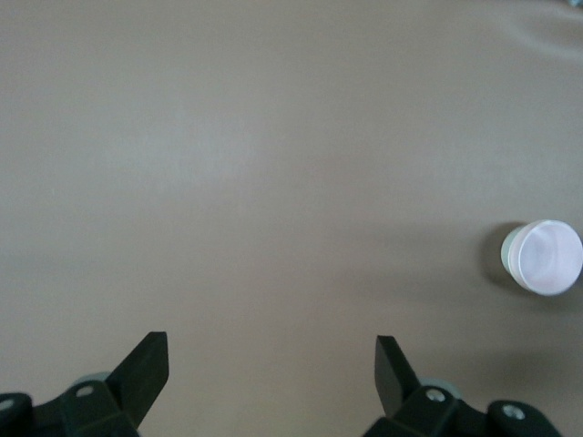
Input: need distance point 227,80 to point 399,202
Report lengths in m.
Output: 0.372
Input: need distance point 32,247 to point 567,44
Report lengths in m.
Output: 1.016
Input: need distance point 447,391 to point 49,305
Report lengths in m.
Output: 0.766
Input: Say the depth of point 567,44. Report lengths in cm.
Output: 59.4
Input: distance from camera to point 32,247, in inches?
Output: 25.8
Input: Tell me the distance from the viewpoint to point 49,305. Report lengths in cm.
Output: 66.6
